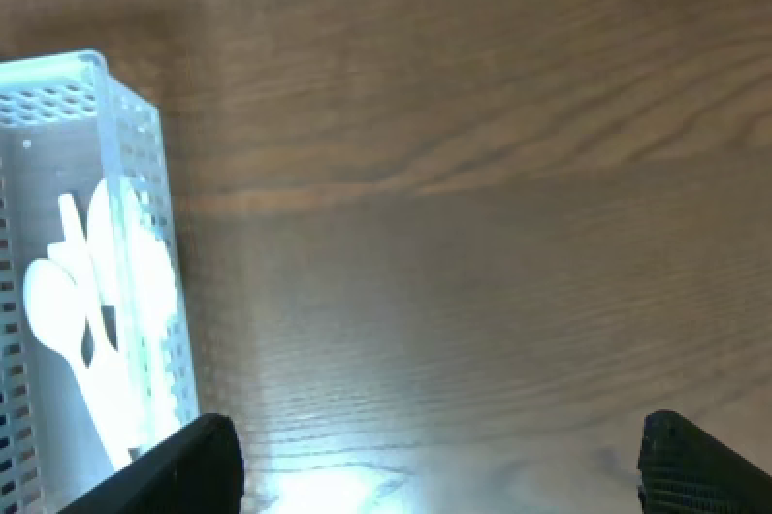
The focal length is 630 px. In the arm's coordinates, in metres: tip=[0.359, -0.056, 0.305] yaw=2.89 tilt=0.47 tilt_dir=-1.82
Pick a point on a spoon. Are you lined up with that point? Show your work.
Spoon: pixel (49, 291)
Going straight down, the gripper lands at: (432, 307)
Error right in the picture: about -0.246 m
Error up in the picture: about 0.009 m
Picture right, in the arm's axes = (cos(yaw), sin(yaw)) = (cos(2.89), sin(2.89)) = (-0.969, 0.249)
Picture up, in the arm's axes = (-sin(yaw), cos(yaw)) = (-0.249, -0.969)
Move = error right * picture right + error up * picture up = -0.246 * (-0.969, 0.249) + 0.009 * (-0.249, -0.969) = (0.236, -0.070) m
Target = tip + move = (0.359, -0.056) + (0.236, -0.070) = (0.595, -0.126) m
Length of the move = sqrt(0.236^2 + (-0.070)^2) = 0.246 m
Lined up (within 0.02 m)? 0.246 >= 0.02, so no
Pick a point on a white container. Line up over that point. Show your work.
White container: pixel (4, 134)
Going straight down, the gripper lands at: (432, 307)
Error right in the picture: about -0.277 m
Error up in the picture: about 0.109 m
Picture right, in the arm's axes = (cos(yaw), sin(yaw)) = (cos(2.89), sin(2.89)) = (-0.969, 0.249)
Picture up, in the arm's axes = (-sin(yaw), cos(yaw)) = (-0.249, -0.969)
Move = error right * picture right + error up * picture up = -0.277 * (-0.969, 0.249) + 0.109 * (-0.249, -0.969) = (0.241, -0.175) m
Target = tip + move = (0.359, -0.056) + (0.241, -0.175) = (0.600, -0.231) m
Length of the move = sqrt(0.241^2 + (-0.175)^2) = 0.298 m
Lined up before the move (within 0.02 m)? 0.298 >= 0.02, so no
